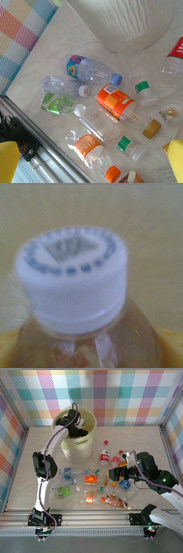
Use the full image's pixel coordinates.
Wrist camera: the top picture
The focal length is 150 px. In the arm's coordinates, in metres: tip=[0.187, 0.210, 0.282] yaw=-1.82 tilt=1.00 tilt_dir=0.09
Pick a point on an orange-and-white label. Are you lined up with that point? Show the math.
Orange-and-white label: at (86, 146)
Where the gripper would land if it went straight down: (153, 159)
Gap right in the picture ≈ -0.130 m
Gap up in the picture ≈ 0.029 m
Picture right, in the arm's axes = (cos(yaw), sin(yaw)) = (cos(-1.82), sin(-1.82)) = (-0.247, -0.969)
Picture up, in the arm's axes = (-sin(yaw), cos(yaw)) = (0.969, -0.247)
Move = gap right · picture right + gap up · picture up = -0.130 · (-0.247, -0.969) + 0.029 · (0.969, -0.247) = (0.060, 0.119) m
New position = tip + move = (0.187, 0.210) + (0.060, 0.119) = (0.247, 0.329) m
Length of the move = √(0.060² + 0.119²) = 0.133 m
Lined up (within 0.02 m)? 0.133 ≥ 0.02, so no
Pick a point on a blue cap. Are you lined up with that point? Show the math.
Blue cap: at (116, 79)
Where the gripper would land if it went straight down: (153, 159)
Gap right in the picture ≈ -0.047 m
Gap up in the picture ≈ 0.182 m
Picture right, in the arm's axes = (cos(yaw), sin(yaw)) = (cos(-1.82), sin(-1.82)) = (-0.247, -0.969)
Picture up, in the arm's axes = (-sin(yaw), cos(yaw)) = (0.969, -0.247)
Move = gap right · picture right + gap up · picture up = -0.047 · (-0.247, -0.969) + 0.182 · (0.969, -0.247) = (0.188, 0.001) m
New position = tip + move = (0.187, 0.210) + (0.188, 0.001) = (0.375, 0.211) m
Length of the move = √(0.188² + 0.001²) = 0.188 m
Lined up (within 0.02 m)? 0.188 ≥ 0.02, so no
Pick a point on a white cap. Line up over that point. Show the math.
White cap: at (84, 90)
Where the gripper would land if it went straight down: (153, 159)
Gap right in the picture ≈ -0.145 m
Gap up in the picture ≈ 0.177 m
Picture right, in the arm's axes = (cos(yaw), sin(yaw)) = (cos(-1.82), sin(-1.82)) = (-0.247, -0.969)
Picture up, in the arm's axes = (-sin(yaw), cos(yaw)) = (0.969, -0.247)
Move = gap right · picture right + gap up · picture up = -0.145 · (-0.247, -0.969) + 0.177 · (0.969, -0.247) = (0.207, 0.097) m
New position = tip + move = (0.187, 0.210) + (0.207, 0.097) = (0.394, 0.307) m
Length of the move = √(0.207² + 0.097²) = 0.229 m
Lined up already (within 0.02 m)? 0.229 ≥ 0.02, so no
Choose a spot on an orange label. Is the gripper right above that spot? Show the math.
Orange label: at (117, 100)
Where the gripper would land if it went straight down: (153, 159)
Gap right in the picture ≈ -0.047 m
Gap up in the picture ≈ 0.119 m
Picture right, in the arm's axes = (cos(yaw), sin(yaw)) = (cos(-1.82), sin(-1.82)) = (-0.247, -0.969)
Picture up, in the arm's axes = (-sin(yaw), cos(yaw)) = (0.969, -0.247)
Move = gap right · picture right + gap up · picture up = -0.047 · (-0.247, -0.969) + 0.119 · (0.969, -0.247) = (0.127, 0.016) m
New position = tip + move = (0.187, 0.210) + (0.127, 0.016) = (0.314, 0.226) m
Length of the move = √(0.127² + 0.016²) = 0.128 m
Lined up (within 0.02 m)? 0.128 ≥ 0.02, so no
